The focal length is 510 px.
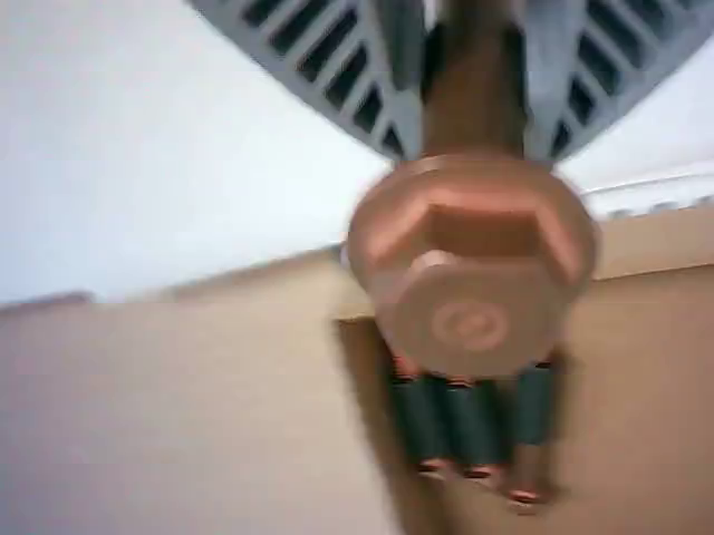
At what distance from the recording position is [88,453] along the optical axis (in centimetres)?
30.0

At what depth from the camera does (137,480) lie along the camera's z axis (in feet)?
0.978

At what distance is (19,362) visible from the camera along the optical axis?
307 millimetres

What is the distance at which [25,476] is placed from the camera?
290mm

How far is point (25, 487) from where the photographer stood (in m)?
0.288

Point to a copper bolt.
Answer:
[475, 262]

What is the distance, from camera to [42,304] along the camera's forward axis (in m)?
0.317

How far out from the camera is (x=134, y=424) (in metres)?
0.308

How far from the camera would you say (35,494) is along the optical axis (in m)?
0.288
